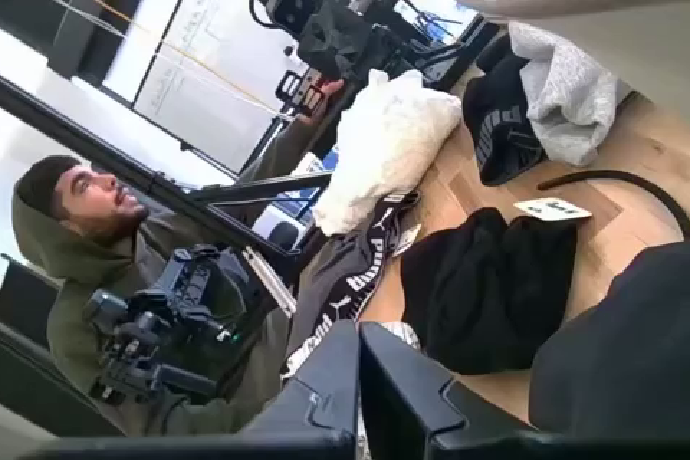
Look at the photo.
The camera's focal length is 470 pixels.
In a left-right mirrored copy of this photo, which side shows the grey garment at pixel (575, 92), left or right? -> Left.
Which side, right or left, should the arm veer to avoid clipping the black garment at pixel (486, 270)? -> Left.
